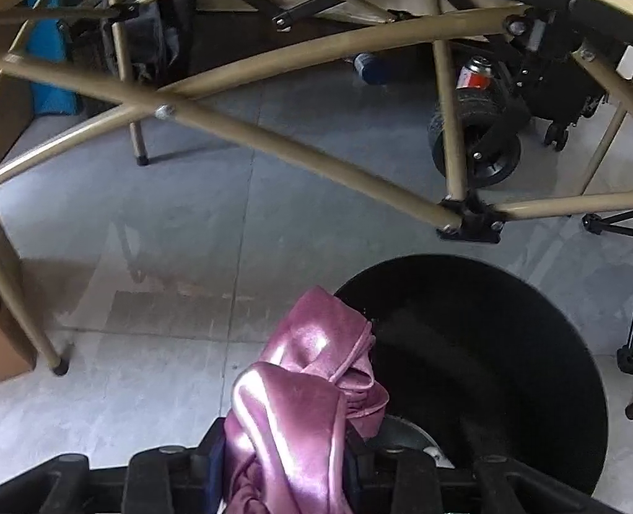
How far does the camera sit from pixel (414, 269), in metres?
Somewhere near 0.342 m.

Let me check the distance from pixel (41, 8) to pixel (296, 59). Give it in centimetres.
About 32.2 cm apart.

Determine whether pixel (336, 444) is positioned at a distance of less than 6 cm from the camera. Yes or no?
No.

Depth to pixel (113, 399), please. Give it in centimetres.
Depth: 51.4 cm.

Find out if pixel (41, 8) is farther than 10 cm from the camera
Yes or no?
Yes.

